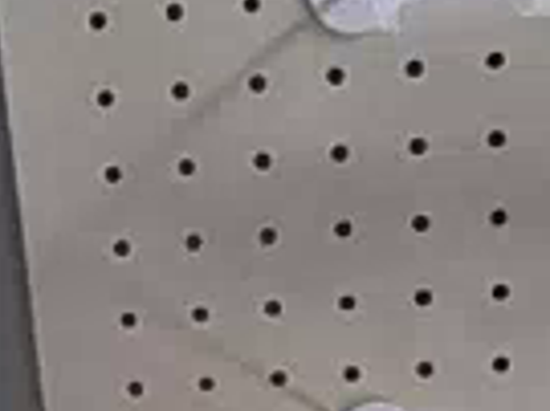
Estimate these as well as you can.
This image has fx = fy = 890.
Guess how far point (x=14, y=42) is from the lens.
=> 33.5 centimetres or so.
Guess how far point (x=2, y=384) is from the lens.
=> About 37.7 centimetres.
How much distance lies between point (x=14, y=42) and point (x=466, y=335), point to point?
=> Just about 20.8 centimetres.
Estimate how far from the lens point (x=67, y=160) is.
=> About 34.1 centimetres.
